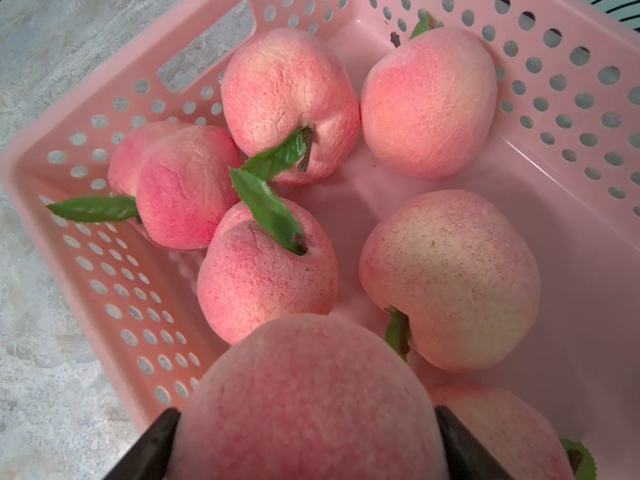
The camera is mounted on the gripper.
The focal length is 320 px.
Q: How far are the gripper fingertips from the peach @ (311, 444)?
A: 30 mm
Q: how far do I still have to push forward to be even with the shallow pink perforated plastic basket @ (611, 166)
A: 106 mm
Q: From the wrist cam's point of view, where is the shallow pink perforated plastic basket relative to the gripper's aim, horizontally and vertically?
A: Right 164 mm; up 45 mm
